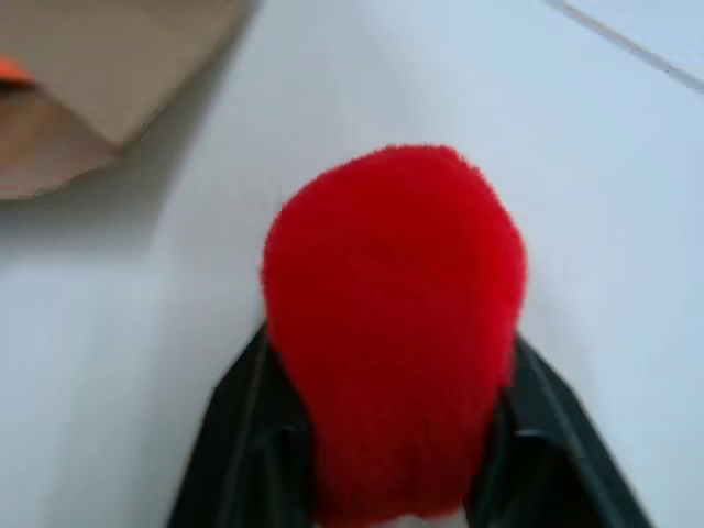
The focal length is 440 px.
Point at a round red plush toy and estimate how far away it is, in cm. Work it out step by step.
Location: (394, 266)
Endpoints: (277, 350), (517, 316)
Size in the image = √((517 − 277)² + (350 − 316)²) = 242 px
Real size ≈ 3.6 cm
Distance from the camera = focal length × real size ÷ size in the image = 440 × 3.6 ÷ 242 = 6.5 cm
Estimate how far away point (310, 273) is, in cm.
6.3
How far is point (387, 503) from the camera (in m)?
0.060
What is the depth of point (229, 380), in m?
0.065
